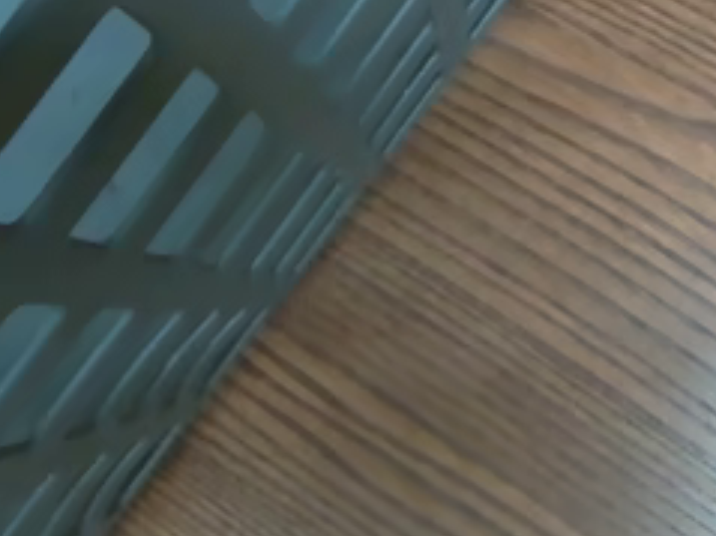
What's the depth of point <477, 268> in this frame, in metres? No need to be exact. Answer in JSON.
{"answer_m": 0.29}

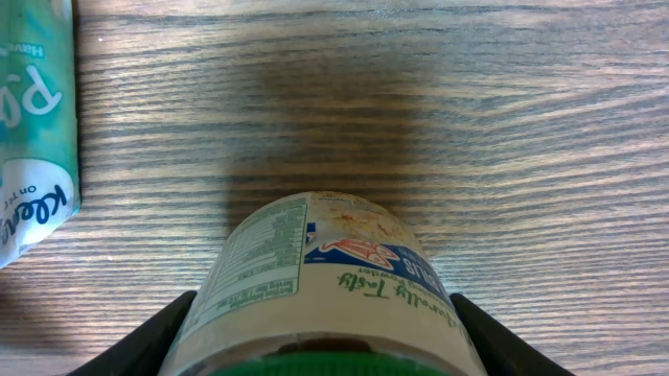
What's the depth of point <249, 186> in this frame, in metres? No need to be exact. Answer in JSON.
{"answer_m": 0.11}

